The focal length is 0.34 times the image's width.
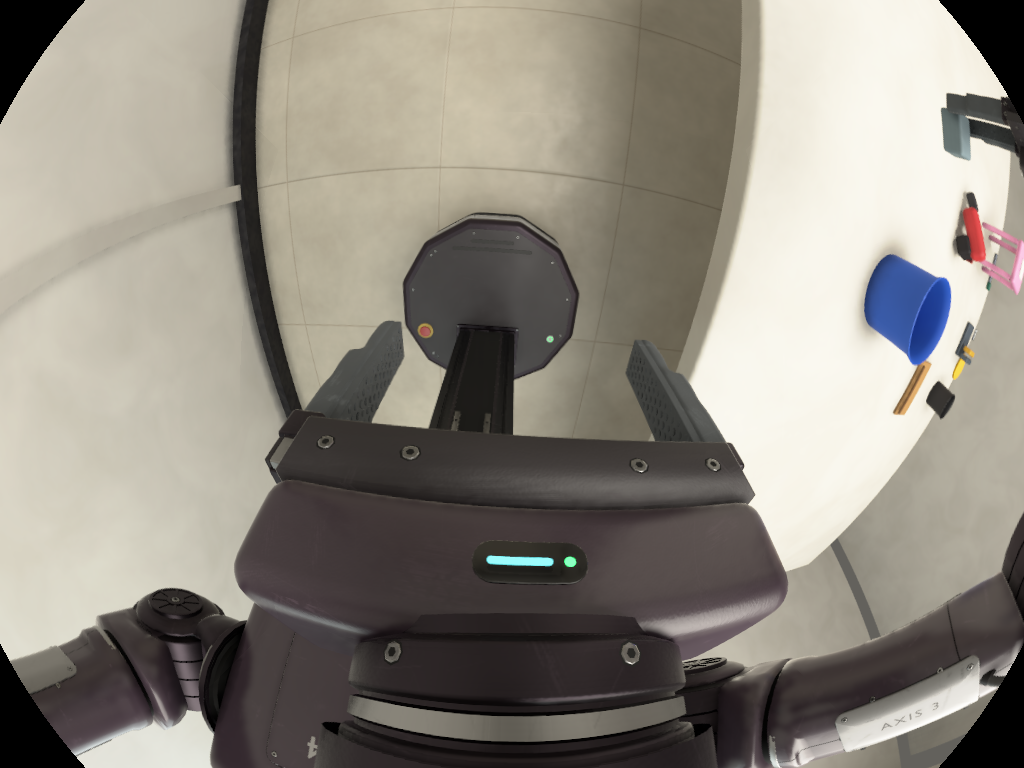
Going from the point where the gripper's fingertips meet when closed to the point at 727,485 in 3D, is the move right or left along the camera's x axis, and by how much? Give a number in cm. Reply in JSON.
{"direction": "right", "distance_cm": 4.8}

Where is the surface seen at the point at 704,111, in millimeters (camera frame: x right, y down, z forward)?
(652, -923, 784)

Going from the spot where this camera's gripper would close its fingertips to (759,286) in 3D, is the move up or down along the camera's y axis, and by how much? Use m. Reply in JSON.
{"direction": "up", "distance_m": 0.125}

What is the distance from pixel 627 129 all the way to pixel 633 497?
1.210m

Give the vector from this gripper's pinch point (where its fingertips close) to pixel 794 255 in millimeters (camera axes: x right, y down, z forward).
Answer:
(417, -173, 206)

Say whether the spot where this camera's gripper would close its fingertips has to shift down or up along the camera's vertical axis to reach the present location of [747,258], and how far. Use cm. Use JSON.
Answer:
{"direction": "up", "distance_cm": 15.7}

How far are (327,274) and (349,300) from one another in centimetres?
13.8

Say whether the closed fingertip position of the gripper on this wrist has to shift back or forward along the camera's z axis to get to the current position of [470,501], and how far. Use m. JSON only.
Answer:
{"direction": "back", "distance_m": 0.100}

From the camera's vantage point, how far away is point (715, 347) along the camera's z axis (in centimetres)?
46.3

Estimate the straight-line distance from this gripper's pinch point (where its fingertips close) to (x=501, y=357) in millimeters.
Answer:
709

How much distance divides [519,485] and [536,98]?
1182mm

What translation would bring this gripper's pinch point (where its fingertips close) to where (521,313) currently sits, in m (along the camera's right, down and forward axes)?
(0.024, -0.184, 0.811)

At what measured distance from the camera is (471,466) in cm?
7.0

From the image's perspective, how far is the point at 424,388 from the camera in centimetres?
144.8

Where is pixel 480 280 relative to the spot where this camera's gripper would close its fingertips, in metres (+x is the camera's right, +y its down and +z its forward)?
(-0.089, -0.267, 0.757)

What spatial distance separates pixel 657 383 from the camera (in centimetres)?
13.1

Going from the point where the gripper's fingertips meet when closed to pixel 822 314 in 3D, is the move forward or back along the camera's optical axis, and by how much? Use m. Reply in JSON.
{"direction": "forward", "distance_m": 0.253}

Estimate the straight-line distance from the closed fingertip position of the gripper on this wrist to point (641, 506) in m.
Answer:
0.110

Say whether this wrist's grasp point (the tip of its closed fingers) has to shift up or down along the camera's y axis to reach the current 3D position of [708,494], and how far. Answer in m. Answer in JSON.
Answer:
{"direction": "down", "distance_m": 0.042}

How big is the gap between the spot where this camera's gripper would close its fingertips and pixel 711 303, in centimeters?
41.5
